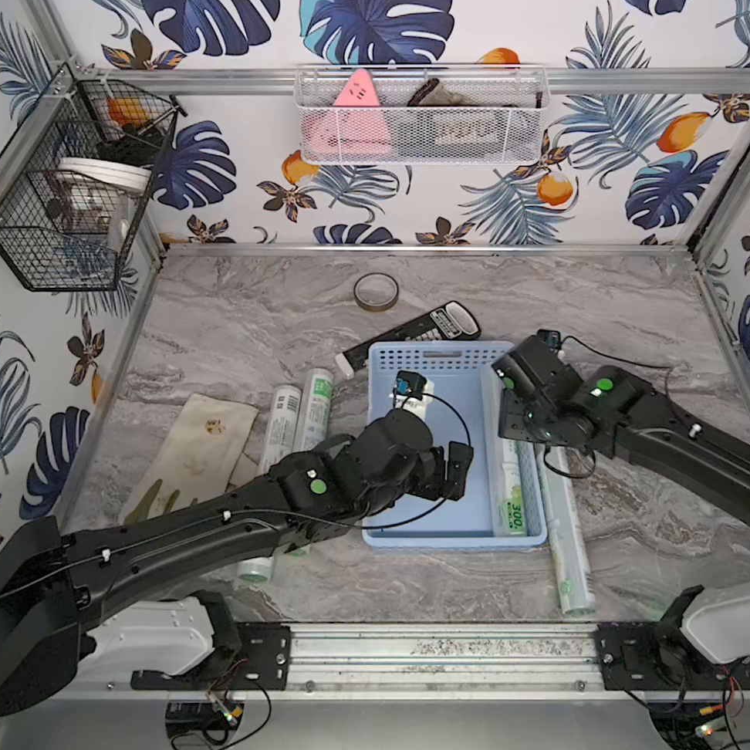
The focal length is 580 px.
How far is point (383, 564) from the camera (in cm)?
84.2
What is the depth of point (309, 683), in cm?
74.4
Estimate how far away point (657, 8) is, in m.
0.889
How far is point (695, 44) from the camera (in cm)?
93.1
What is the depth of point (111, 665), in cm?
53.1
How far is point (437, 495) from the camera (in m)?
0.677
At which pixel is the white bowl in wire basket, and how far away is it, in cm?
(77, 178), 79.4 cm
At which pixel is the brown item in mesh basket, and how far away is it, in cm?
(432, 92), 91.9 cm
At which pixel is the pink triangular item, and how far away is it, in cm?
(356, 126), 88.6 cm
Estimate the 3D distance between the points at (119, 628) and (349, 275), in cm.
77.6
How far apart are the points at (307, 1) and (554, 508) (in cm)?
84.5
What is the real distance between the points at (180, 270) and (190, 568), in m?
0.846
